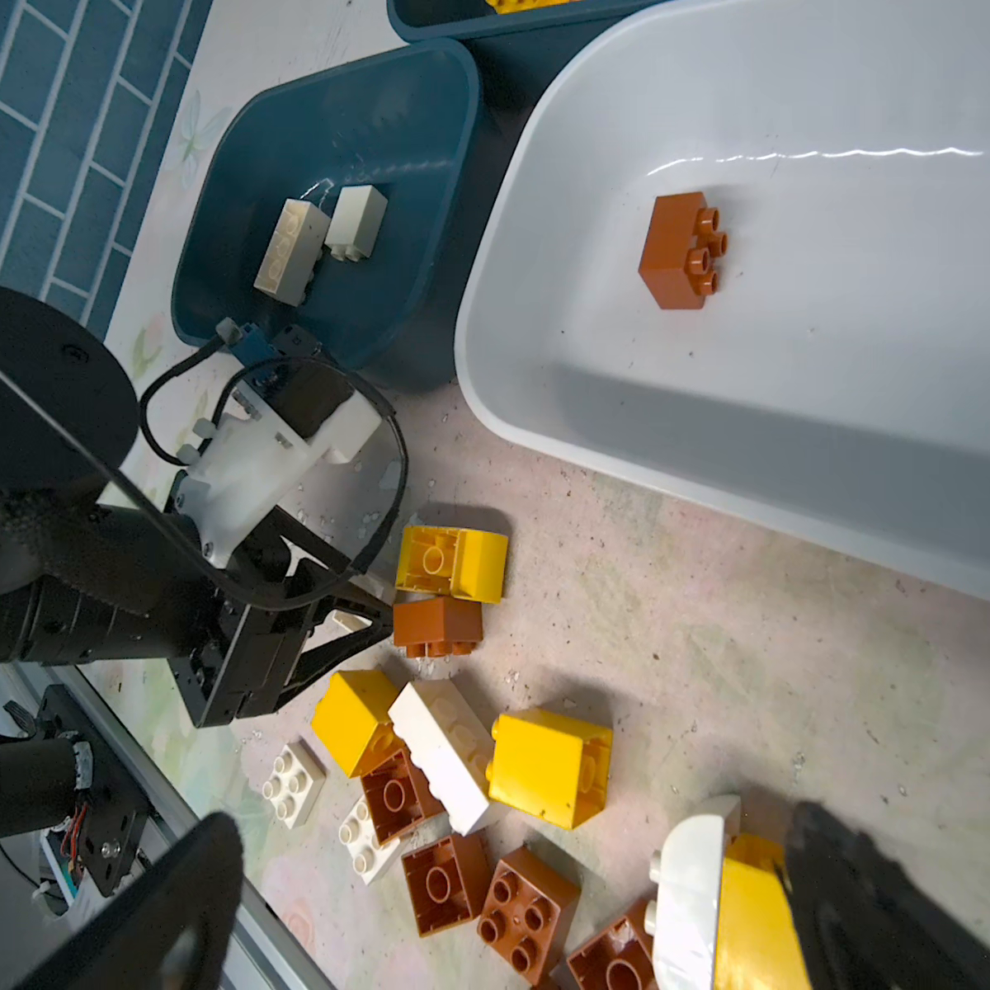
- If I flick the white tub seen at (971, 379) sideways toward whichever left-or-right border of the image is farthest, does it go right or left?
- Left.
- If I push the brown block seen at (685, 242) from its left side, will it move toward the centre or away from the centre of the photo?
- Away from the centre.
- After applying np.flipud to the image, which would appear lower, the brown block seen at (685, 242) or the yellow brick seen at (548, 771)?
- The brown block.
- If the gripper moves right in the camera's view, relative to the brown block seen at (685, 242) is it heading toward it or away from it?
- Toward it.
